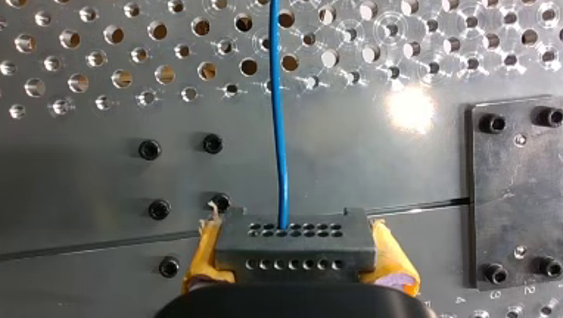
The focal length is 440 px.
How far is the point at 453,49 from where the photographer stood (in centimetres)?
22.1

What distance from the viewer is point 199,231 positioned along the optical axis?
22.4cm

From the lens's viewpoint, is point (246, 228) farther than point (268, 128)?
No

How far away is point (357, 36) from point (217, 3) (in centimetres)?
6.8

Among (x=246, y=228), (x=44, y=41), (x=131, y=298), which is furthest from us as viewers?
(x=131, y=298)

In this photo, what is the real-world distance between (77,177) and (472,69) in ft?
0.66

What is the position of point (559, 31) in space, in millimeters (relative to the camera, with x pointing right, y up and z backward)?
(139, 64, -223)

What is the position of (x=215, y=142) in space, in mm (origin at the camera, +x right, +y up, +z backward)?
(-32, 8, -219)

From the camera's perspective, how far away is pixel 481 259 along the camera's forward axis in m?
0.23

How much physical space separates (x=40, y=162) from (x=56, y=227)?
0.108 ft

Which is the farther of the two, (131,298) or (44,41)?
(131,298)

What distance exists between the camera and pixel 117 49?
21.1 cm

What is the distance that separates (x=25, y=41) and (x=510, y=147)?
23.9 centimetres

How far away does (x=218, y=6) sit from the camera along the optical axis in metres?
0.21

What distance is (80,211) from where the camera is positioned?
0.22 metres

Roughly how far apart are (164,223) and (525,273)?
19.3 centimetres

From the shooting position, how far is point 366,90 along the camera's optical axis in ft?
0.73

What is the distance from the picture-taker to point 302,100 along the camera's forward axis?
0.22m

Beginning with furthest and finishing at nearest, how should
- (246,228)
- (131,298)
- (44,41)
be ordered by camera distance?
(131,298), (44,41), (246,228)

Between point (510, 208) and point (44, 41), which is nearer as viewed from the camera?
point (44, 41)

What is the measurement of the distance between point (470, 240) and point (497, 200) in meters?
0.03

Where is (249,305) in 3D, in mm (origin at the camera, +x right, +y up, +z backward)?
(-5, -24, -73)

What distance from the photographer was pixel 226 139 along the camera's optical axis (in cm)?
22.0
